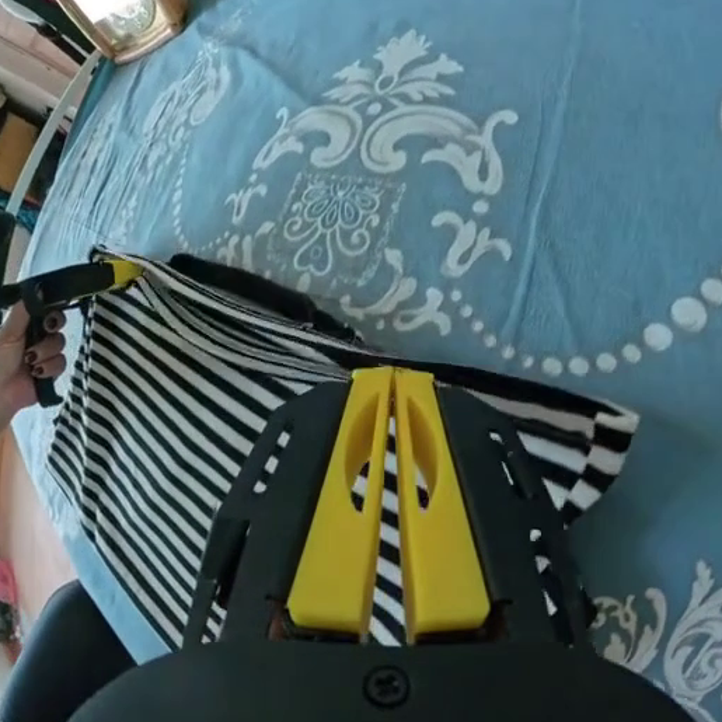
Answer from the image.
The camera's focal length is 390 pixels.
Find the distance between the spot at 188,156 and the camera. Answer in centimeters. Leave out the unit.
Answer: 46.3
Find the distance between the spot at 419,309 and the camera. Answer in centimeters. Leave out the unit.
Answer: 25.8
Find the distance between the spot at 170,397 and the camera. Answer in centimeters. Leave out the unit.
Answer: 36.5
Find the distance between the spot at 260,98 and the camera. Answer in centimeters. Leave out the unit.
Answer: 40.6
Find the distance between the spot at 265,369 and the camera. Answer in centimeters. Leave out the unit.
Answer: 30.4
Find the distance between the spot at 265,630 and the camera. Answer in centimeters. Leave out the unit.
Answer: 5.4
